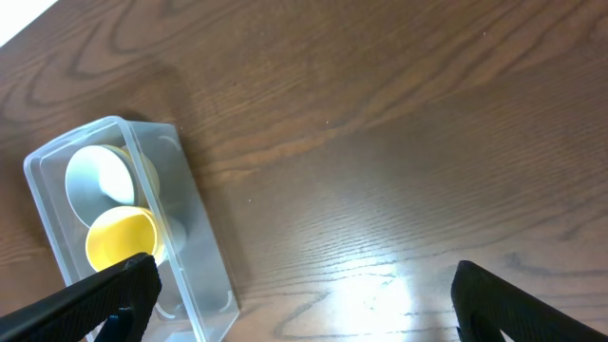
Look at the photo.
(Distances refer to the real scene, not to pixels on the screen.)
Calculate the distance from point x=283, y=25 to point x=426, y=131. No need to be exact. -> approx 0.20 metres
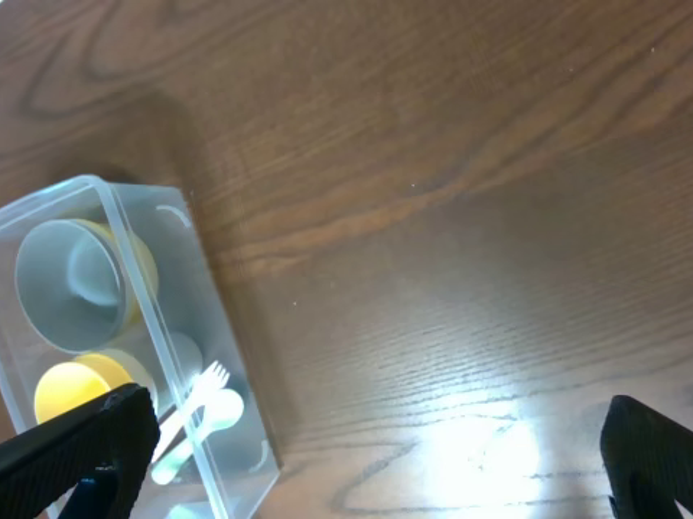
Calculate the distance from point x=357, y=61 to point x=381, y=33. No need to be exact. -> approx 0.03 metres
